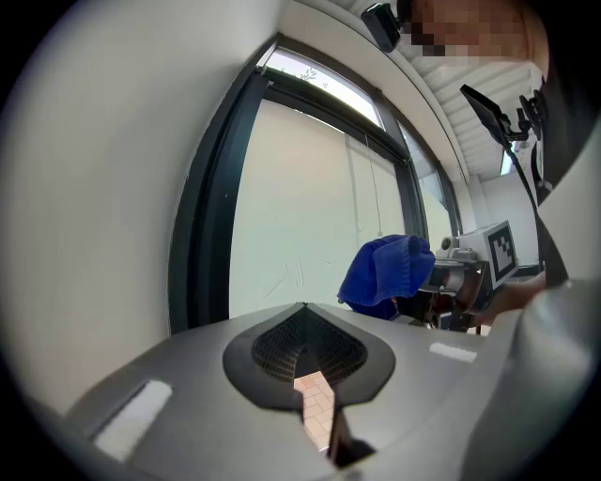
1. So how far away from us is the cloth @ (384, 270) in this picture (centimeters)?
11.3 centimeters
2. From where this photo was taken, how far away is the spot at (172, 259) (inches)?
7.0 inches
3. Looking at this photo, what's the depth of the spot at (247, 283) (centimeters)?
30.9 centimeters
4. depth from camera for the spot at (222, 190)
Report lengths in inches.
9.1 inches
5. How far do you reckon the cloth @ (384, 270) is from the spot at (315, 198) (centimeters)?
34.9 centimeters
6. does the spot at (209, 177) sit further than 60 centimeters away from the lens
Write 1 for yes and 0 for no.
0
